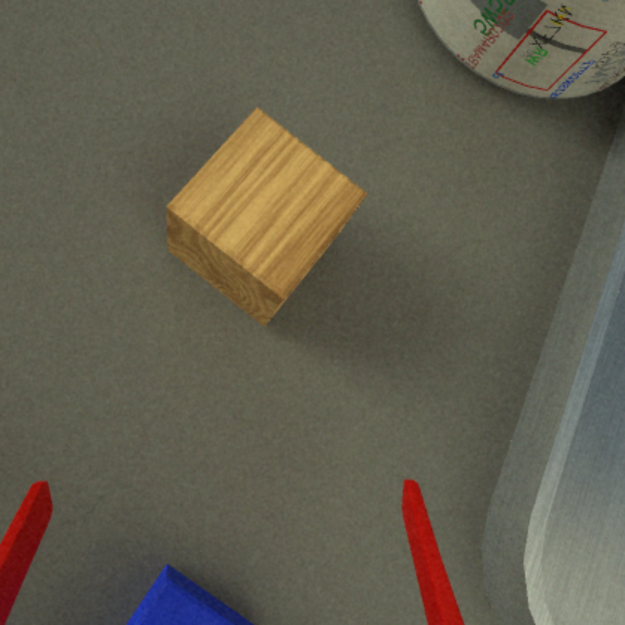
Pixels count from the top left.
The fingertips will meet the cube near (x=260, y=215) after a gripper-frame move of 0.005 meters to the right, 0.039 meters up and 0.038 meters forward.
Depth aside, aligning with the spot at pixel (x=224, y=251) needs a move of 0.002 meters to the left and 0.033 meters up.
